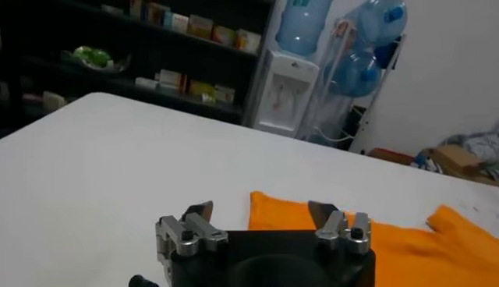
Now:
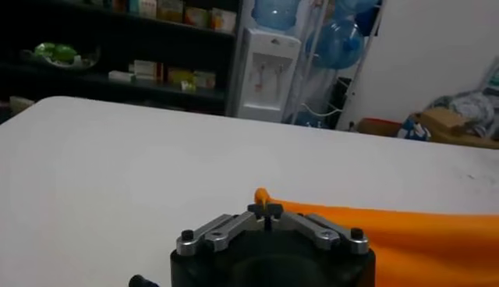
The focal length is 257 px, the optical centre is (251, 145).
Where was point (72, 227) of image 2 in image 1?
[110, 201]
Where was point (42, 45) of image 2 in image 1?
[81, 48]
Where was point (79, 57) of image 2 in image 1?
[111, 62]
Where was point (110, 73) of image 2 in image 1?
[137, 79]
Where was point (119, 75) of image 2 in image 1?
[145, 81]
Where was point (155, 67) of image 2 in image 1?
[179, 78]
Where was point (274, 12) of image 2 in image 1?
[297, 38]
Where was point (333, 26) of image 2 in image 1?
[352, 56]
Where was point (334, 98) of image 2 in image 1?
[348, 125]
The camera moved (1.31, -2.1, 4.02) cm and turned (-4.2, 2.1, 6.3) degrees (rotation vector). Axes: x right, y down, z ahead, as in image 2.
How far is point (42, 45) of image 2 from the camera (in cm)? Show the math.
Same point in image 1: (81, 48)
Lens distortion: small
With the camera's turn undone = (81, 48) rotated by (4.2, -2.1, -6.3) degrees = (51, 44)
Shift in x = 51 - 42 = 9 px, too small to triangulate
Depth by eye ≈ 139.1 cm
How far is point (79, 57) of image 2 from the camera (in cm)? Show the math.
Same point in image 1: (111, 62)
Lens distortion: small
With the camera's turn undone = (111, 62) rotated by (4.2, -2.1, -6.3) degrees = (85, 56)
Shift in x = 85 - 79 = 6 px, too small to triangulate
Depth by eye ≈ 140.5 cm
